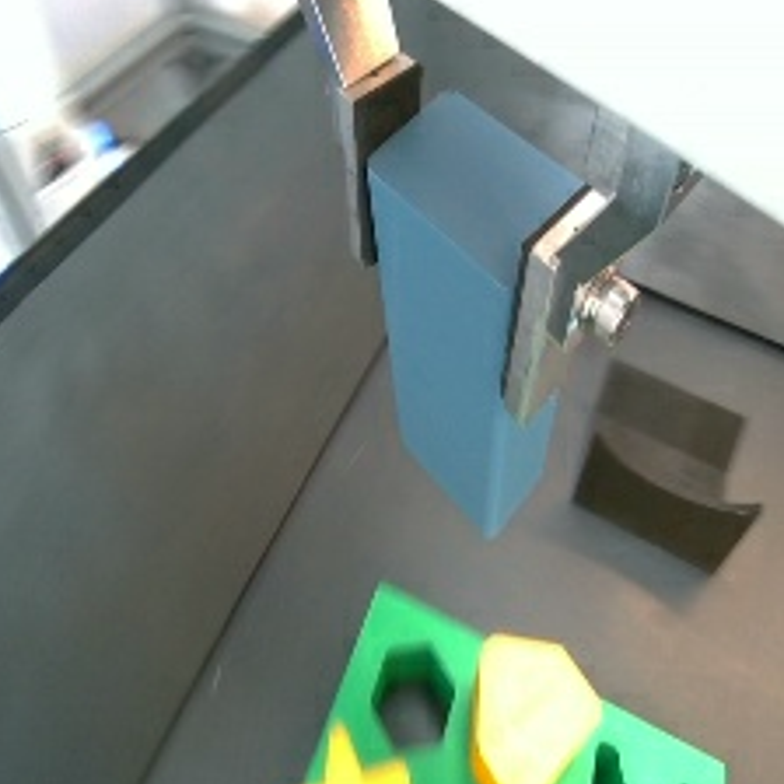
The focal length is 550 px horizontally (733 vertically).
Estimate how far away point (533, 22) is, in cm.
7.9
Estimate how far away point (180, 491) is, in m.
0.388
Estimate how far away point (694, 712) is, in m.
0.388
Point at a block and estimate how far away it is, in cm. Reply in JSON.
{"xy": [533, 708], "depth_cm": 28.8}
